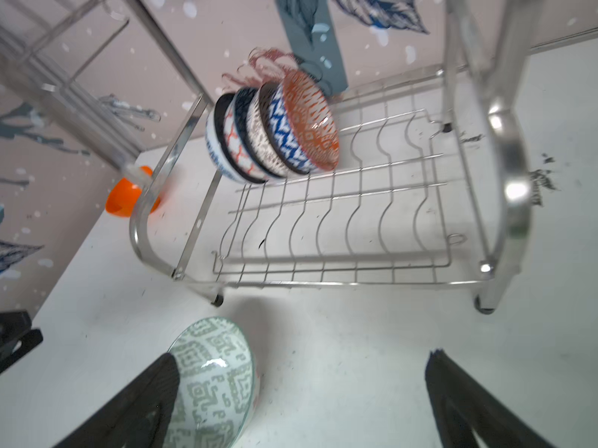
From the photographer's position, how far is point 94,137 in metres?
0.227

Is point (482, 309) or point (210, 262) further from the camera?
point (210, 262)

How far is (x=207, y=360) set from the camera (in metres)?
0.306

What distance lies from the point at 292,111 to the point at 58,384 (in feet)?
1.713

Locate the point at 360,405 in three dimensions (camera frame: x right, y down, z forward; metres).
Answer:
(0.057, 0.155, 0.231)

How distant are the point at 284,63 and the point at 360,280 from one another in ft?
1.367

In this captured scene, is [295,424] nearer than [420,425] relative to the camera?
No

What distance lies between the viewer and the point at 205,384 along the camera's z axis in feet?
0.976

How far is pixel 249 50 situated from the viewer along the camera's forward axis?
0.480 metres

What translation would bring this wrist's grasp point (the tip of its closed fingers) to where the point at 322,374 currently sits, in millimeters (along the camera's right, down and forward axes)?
(24, 94, 162)

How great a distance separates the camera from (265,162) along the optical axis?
0.982 ft

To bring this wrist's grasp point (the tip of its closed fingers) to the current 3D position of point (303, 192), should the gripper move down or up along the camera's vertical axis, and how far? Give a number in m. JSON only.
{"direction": "up", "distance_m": 0.095}

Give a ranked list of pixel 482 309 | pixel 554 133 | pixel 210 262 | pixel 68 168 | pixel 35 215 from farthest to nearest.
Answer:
pixel 68 168 > pixel 35 215 > pixel 210 262 > pixel 554 133 > pixel 482 309

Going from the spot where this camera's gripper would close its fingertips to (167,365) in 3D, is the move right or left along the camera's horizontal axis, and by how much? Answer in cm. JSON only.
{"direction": "left", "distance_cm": 4.6}

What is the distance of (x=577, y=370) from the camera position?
0.620 feet

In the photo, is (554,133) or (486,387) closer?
(486,387)

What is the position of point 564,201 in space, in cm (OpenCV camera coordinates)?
(26.5, -2.1, 24.7)

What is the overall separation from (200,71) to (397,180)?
0.468 m

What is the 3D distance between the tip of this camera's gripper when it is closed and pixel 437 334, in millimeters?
196

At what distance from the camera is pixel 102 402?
34.4 centimetres

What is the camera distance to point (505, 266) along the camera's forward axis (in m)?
0.160

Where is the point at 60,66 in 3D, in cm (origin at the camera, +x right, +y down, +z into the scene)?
(-54.8, -34.0, 58.0)

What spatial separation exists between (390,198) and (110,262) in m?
0.533

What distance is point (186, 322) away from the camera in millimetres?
358

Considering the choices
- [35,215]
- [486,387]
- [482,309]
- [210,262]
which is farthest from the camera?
[35,215]

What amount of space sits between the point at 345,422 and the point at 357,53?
19.94 inches

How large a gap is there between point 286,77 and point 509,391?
34.3 centimetres
